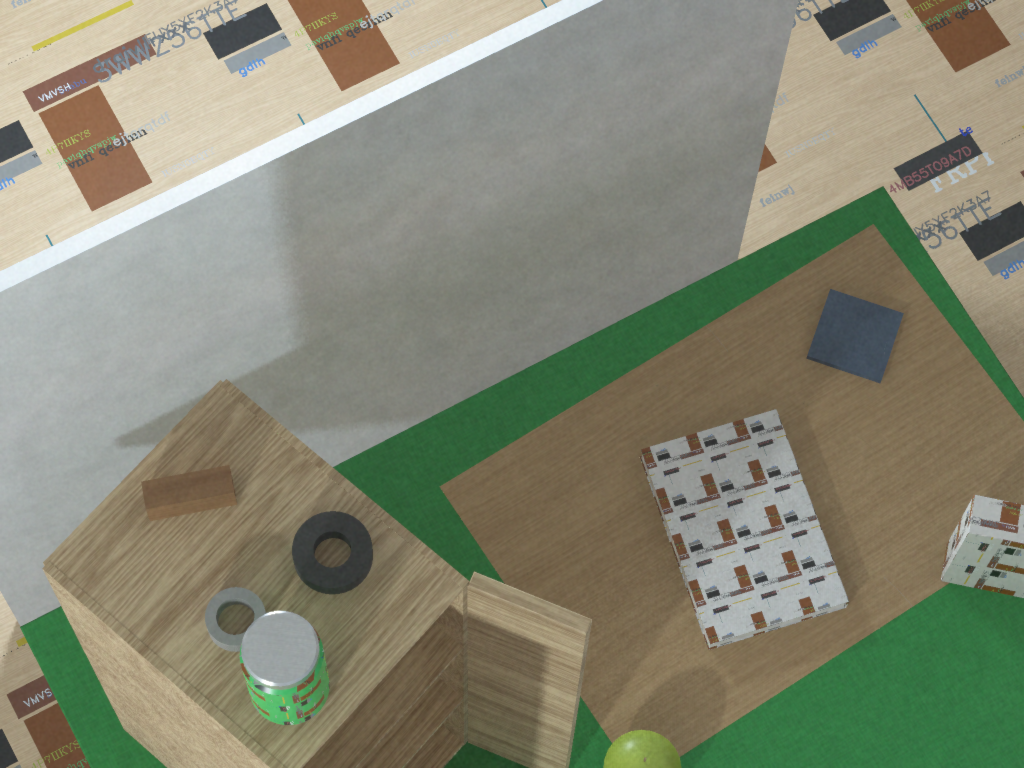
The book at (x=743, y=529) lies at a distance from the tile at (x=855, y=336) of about 0.27 m.
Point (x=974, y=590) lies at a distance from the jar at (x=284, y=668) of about 1.02 m.
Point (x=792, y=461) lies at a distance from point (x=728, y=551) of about 0.13 m.
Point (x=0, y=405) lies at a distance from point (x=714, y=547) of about 0.78 m.
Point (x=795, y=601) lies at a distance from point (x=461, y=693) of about 0.43 m.
